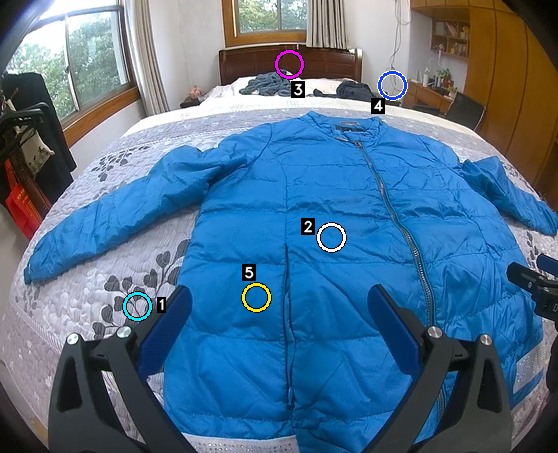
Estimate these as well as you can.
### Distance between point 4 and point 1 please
~133.8 in.

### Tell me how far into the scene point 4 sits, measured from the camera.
~86.7 in.

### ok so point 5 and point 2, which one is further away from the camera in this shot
Point 2.

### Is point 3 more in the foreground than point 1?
Nope.

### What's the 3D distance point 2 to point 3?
~109.9 in.

